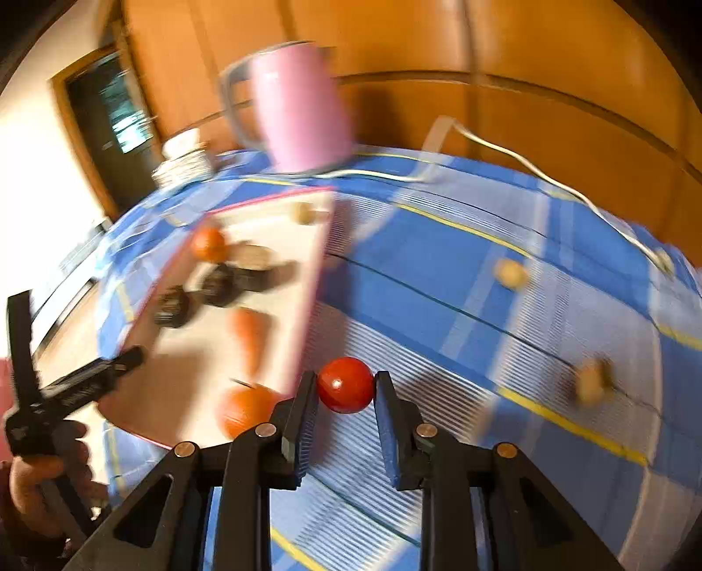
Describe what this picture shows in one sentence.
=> A black gripper holds a small red tomato over a table with a blue checked cloth, where a white tray of produce and a pink jug-like container with a grey handle also sit.
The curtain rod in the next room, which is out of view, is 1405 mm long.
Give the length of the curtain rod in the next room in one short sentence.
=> The curtain rod is 1405 mm long.
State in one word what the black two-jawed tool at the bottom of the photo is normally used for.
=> Gripping
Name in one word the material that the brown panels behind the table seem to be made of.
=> Wood
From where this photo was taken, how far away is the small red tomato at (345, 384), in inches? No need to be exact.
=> around 4 in
